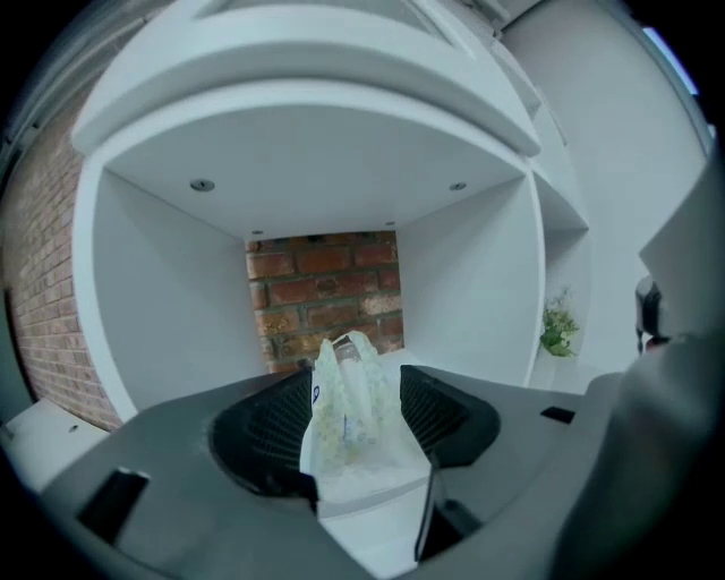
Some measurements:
(1) What's the z-distance of the brick wall at pixel (323, 290) from the camera?
Solution: It's about 367 millimetres away.
(2) Please verify whether the lens is less than 74 millimetres from the spot at (450, 187).
Solution: no
(3) In terms of depth, which comes first from the camera: the spot at (216, 335) or the spot at (455, 312)?
Solution: Pretty sure it's the spot at (216, 335).
(4) which one is more distant the spot at (207, 314) or the spot at (476, 252)
Solution: That's the spot at (476, 252).
(5) What is the distance between the camera and the spot at (372, 233)?
Solution: Its depth is about 391 millimetres.
